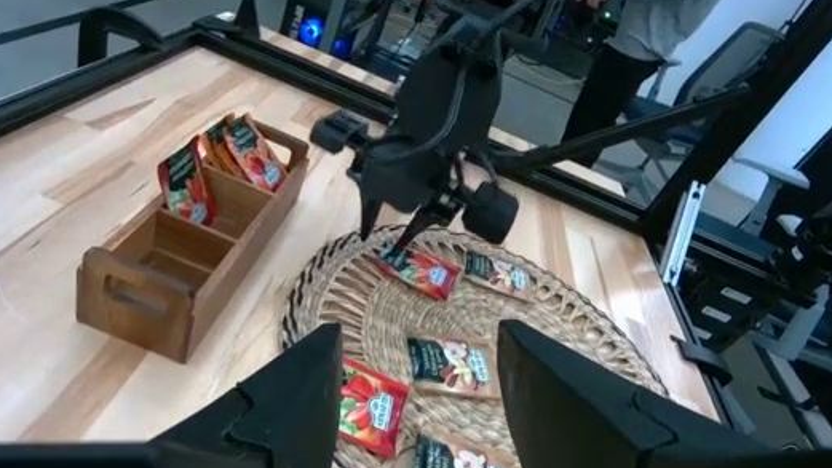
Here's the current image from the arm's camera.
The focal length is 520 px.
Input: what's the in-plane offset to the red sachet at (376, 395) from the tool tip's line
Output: left by 1.1 centimetres, down by 16.5 centimetres
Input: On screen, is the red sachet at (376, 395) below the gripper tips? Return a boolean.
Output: true
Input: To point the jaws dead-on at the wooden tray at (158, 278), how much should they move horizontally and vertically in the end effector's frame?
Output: left by 14.3 centimetres, down by 6.3 centimetres
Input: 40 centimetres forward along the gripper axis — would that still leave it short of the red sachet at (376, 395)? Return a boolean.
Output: false
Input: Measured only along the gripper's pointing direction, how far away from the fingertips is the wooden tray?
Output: 19.2 centimetres
